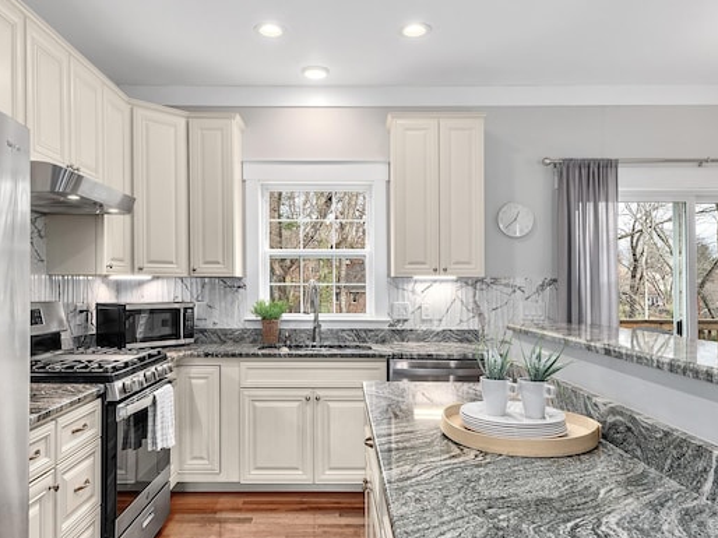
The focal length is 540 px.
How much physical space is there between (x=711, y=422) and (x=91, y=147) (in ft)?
9.88

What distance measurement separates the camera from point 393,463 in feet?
3.84

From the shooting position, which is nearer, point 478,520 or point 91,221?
point 478,520

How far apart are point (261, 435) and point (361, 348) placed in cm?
84

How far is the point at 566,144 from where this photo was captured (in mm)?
4039

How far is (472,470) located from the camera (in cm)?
112

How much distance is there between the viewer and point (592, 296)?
12.7ft

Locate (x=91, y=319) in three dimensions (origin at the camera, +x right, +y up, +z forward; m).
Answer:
(-1.68, -0.32, 3.34)

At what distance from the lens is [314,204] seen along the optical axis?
4065 mm

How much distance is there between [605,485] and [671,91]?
3.87m

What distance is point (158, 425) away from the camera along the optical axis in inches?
104

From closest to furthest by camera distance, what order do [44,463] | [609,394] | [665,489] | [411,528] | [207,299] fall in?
[411,528] < [665,489] < [609,394] < [44,463] < [207,299]

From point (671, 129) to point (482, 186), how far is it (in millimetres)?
1542

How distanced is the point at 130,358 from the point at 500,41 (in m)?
2.71

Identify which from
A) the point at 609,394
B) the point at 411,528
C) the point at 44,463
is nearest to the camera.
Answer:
the point at 411,528

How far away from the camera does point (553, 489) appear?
3.34ft

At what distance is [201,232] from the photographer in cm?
365

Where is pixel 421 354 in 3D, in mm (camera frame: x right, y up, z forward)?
(378, -524, 3311)

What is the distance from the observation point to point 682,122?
13.3 feet

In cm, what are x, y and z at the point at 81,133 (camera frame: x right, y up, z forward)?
(-146, 71, 283)

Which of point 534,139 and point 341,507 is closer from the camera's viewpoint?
point 341,507

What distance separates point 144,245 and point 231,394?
111 centimetres

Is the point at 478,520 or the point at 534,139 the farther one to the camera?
the point at 534,139
